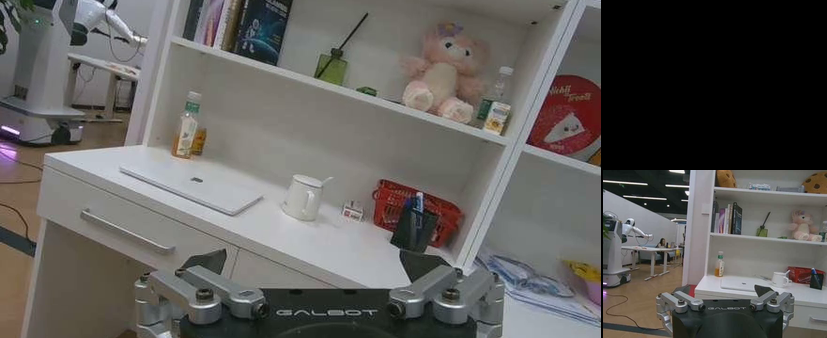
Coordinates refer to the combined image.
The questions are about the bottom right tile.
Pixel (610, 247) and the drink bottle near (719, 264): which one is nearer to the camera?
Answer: The drink bottle near (719, 264), it seems.
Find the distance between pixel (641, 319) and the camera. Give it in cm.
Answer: Roughly 167.6 cm.
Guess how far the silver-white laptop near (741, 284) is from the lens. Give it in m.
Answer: Approximately 0.895 m.
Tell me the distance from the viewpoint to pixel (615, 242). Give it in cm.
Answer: It's roughly 255.6 cm from the lens.
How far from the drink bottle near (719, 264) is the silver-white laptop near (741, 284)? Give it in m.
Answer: About 0.251 m apart.
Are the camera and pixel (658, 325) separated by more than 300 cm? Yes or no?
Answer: No.
